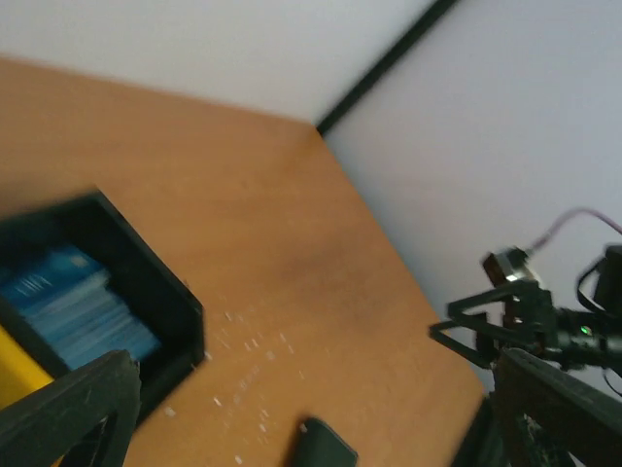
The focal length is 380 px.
Assess if the spot at pixel 329,389 is at a larger distance from the camera than the spot at pixel 461,276.
A: Yes
B: No
B
Assess if the spot at pixel 83,419 is at a larger distance from the camera than the spot at pixel 324,196.
A: Yes
B: No
B
Assess if the spot at pixel 368,196 is at a larger distance from the camera than the spot at pixel 498,183.
A: Yes
B: No
A
